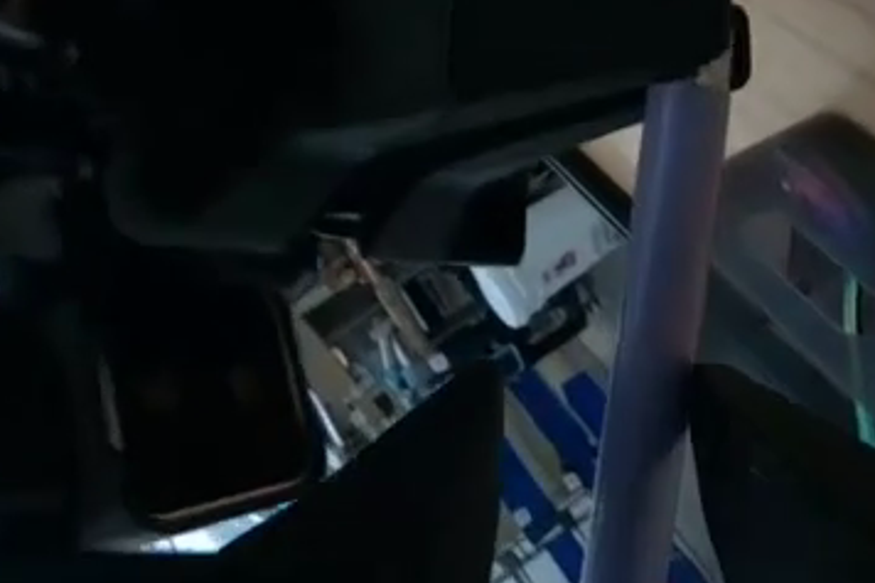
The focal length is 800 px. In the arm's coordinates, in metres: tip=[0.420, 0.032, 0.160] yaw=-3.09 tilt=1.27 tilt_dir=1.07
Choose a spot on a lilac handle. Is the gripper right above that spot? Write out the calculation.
Lilac handle: at (655, 306)
Where the gripper would land: (618, 399)
Error right in the image ≈ -0.008 m, after correcting for the viewing angle (in raw pixels, the point is right of the landing spot)
Error up in the image ≈ 0.008 m
Image right, in the arm's axes = (cos(yaw), sin(yaw)) = (cos(-3.09), sin(-3.09)) = (-0.999, -0.052)
Image up, in the arm's axes = (-sin(yaw), cos(yaw)) = (0.052, -0.999)
Move = error right × image right + error up × image up = -0.008 × (-0.999, -0.052) + 0.008 × (0.052, -0.999) = (0.008, -0.008) m
Target = tip + move = (0.420, 0.032) + (0.008, -0.008) = (0.428, 0.024) m
Distance to move = √(0.008² + (-0.008)²) = 0.011 m
Lined up (within 0.02 m)? 0.011 < 0.02, so yes
